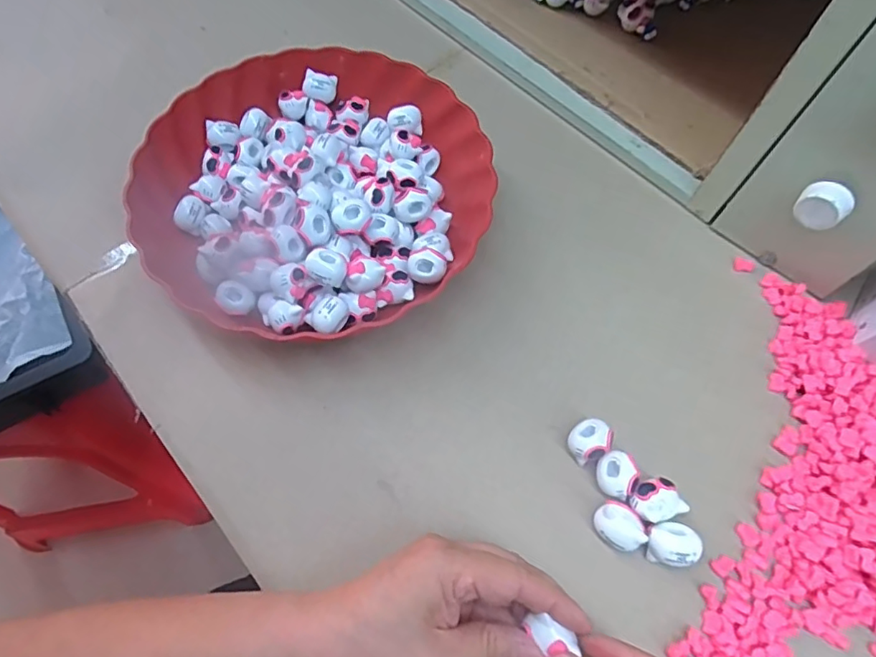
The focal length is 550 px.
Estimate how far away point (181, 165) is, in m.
0.371
